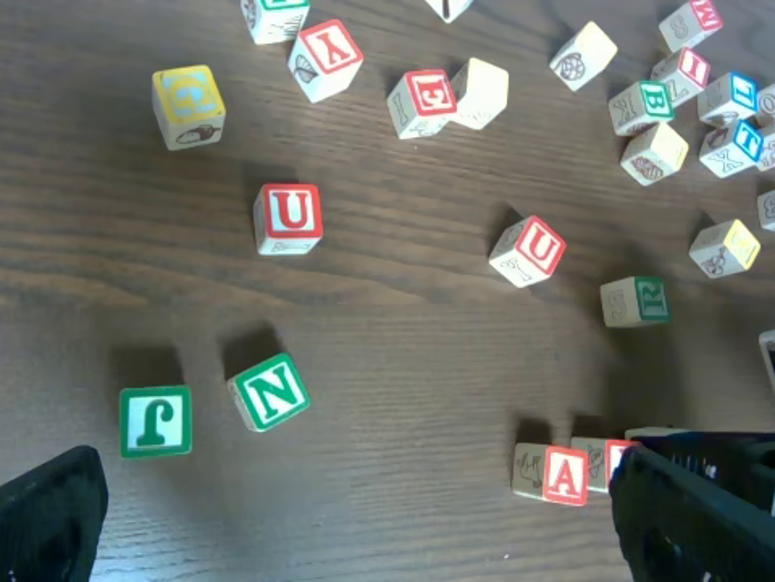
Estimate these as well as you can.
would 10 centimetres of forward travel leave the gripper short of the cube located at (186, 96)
Yes.
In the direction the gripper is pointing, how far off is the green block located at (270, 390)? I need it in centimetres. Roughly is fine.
14 centimetres.
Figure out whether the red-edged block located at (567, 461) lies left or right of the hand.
Right.
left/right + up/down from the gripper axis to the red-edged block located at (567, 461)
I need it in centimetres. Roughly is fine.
12 centimetres right; 15 centimetres down.
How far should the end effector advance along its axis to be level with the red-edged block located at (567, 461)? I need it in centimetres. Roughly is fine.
16 centimetres.
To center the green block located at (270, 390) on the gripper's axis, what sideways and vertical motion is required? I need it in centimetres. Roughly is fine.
4 centimetres left; 8 centimetres down.
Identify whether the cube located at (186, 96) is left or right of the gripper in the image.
Left.
